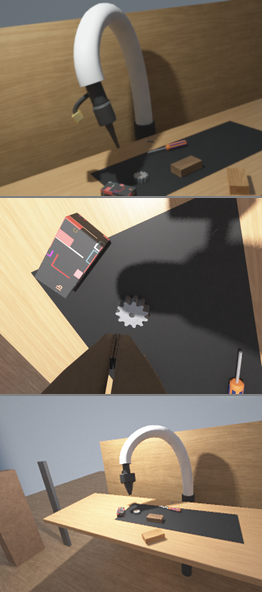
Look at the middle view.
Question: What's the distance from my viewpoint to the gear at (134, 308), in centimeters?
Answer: 23.0 centimeters

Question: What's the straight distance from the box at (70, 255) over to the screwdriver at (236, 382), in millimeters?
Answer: 305 millimeters

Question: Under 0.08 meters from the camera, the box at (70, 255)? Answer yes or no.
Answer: no

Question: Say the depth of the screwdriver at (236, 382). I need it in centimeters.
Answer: 28.0 centimeters

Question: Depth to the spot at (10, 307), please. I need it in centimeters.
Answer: 29.2 centimeters

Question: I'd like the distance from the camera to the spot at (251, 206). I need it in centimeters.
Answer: 16.6 centimeters

